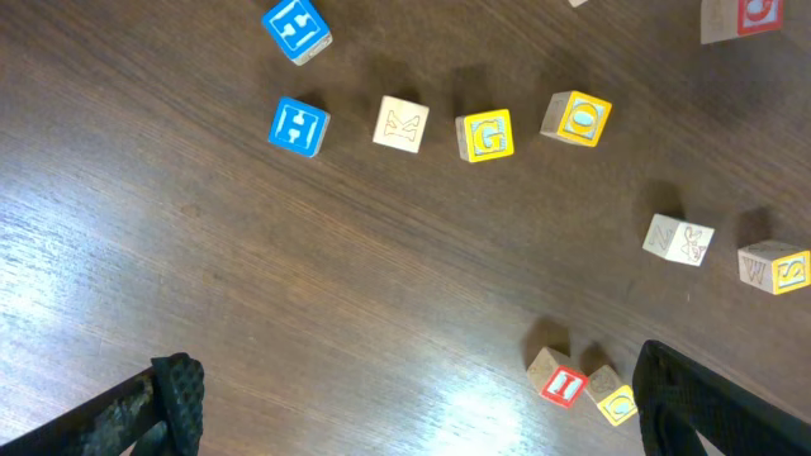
Q: To center the blue-framed cube at (299,120) on the gripper's axis, what sideways and vertical motion is required? Measure in cm. A rough figure will do. Leave out the unit. Use signs: + is right and down.
A: (-7, -2)
Q: Should the end effector go left or right so it's aligned with the block at (773,261)?
A: right
Q: How far in the gripper's pointing direction does the blue-framed cube at (299,120) lie beyond the fingertips? Measure in cm. A rough figure will do. Leave out the unit.
A: 19
Q: What's the approach-axis offset to the block at (773,261) from the fingertips? Measure in cm. A rough figure will do. Leave out the unit.
A: 20
